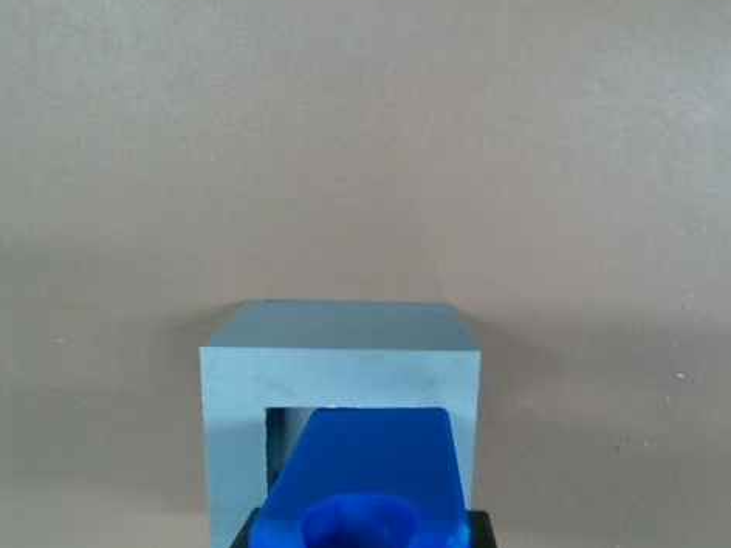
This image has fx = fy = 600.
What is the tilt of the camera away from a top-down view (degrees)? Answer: 9
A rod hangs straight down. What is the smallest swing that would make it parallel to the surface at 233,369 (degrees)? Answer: 89
